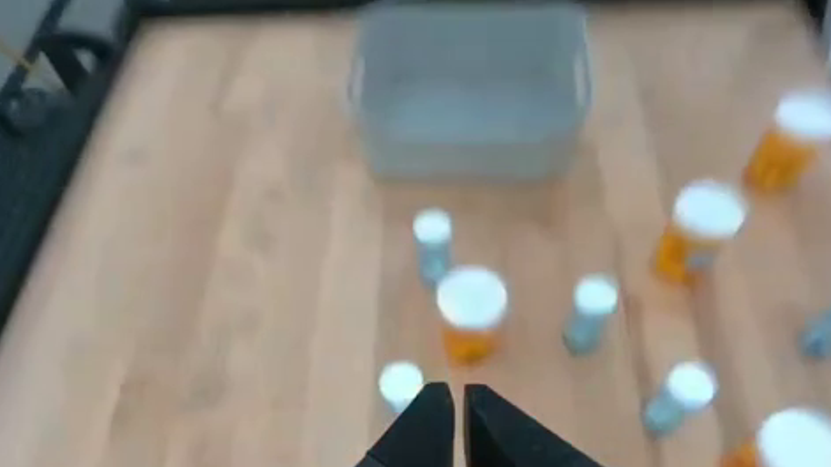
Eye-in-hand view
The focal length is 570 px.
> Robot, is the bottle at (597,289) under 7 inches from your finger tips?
no
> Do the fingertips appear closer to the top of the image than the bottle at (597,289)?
no
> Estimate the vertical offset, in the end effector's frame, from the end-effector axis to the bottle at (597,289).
down: 57 millimeters
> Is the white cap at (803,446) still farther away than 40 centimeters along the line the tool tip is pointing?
no
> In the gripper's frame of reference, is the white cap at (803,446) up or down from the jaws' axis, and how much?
down: 118 millimeters
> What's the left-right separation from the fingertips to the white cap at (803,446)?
right: 204 millimeters
